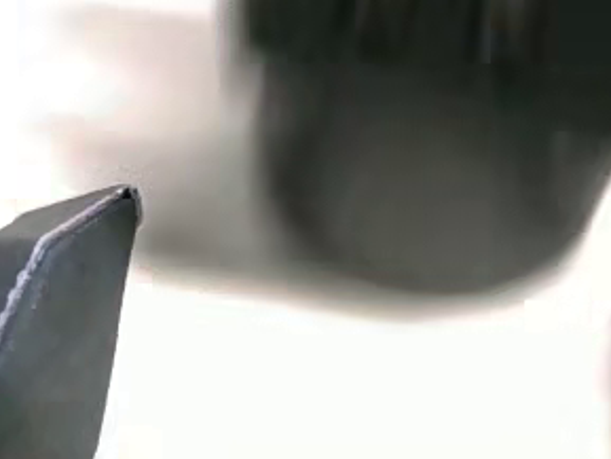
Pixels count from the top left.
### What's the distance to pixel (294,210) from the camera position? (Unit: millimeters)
112 mm.

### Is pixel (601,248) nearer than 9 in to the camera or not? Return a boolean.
True

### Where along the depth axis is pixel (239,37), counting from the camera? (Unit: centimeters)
7.6 cm.

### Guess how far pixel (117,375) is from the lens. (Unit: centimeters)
9.7 cm.

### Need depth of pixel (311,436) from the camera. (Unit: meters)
0.095 m.

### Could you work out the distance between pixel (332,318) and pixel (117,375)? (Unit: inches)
1.0 in.

